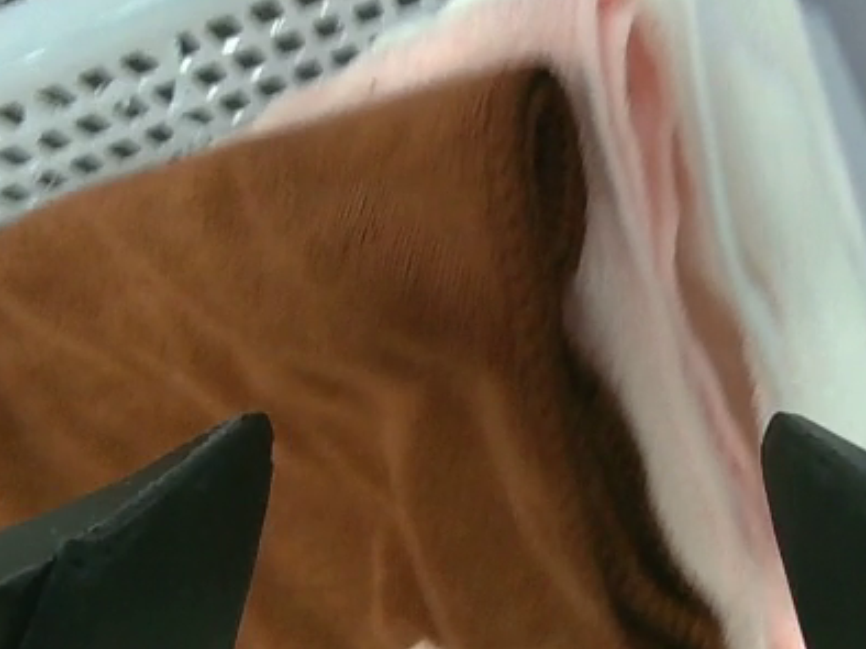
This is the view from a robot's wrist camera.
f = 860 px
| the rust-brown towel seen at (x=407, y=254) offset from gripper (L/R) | 2 centimetres left. |
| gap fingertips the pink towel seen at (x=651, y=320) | 3 centimetres. |
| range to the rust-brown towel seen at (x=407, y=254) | 16 centimetres. |
